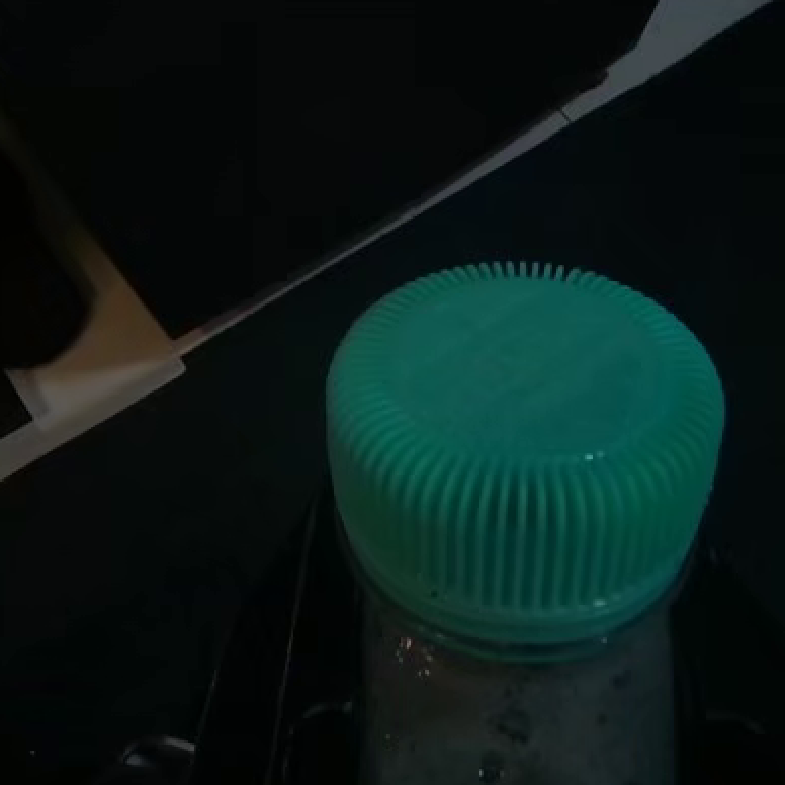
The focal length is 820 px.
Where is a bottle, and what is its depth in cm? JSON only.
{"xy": [520, 454], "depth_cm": 6.1}
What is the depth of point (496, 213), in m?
0.61
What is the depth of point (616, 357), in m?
0.07
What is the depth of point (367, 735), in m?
0.07
